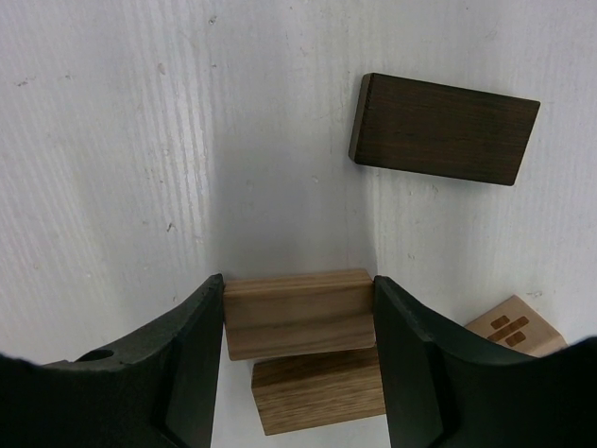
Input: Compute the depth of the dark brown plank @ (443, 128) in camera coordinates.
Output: Depth: 12.2 centimeters.
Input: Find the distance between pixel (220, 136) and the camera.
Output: It's roughly 13.4 centimeters from the lens.
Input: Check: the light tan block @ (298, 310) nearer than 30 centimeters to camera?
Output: Yes
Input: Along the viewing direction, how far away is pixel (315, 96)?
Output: Around 13.1 centimeters.
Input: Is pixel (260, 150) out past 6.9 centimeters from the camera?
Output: Yes
